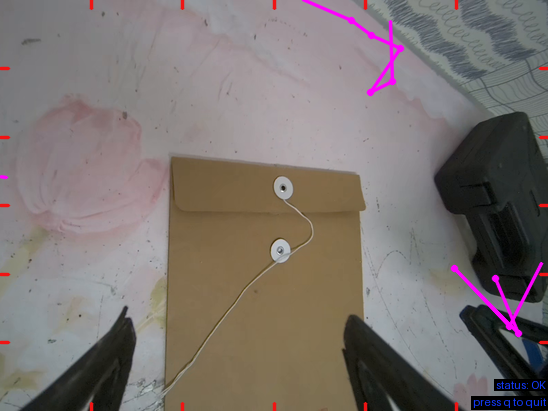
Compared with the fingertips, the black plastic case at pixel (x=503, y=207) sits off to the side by 36.9 centimeters to the right.
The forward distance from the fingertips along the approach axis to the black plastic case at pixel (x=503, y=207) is 22.0 centimeters.
